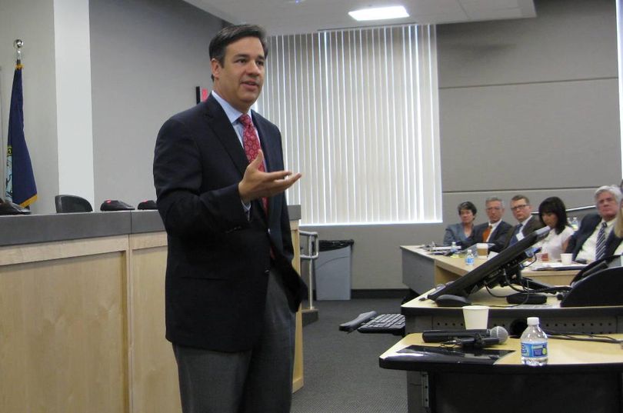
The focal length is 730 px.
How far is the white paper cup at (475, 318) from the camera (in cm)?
201.0
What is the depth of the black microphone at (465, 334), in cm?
191.1
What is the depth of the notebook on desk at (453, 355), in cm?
174.3
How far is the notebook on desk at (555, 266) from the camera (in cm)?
443.0
